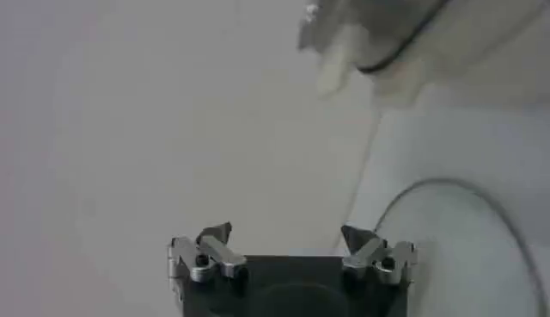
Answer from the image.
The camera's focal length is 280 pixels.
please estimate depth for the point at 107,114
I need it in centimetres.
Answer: 56
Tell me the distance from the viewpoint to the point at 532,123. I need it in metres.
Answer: 0.24
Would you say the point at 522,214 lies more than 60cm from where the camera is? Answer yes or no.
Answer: No
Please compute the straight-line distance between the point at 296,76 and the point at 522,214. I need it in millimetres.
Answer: 420
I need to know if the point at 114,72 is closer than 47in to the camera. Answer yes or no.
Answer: Yes
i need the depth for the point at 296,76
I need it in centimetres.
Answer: 56
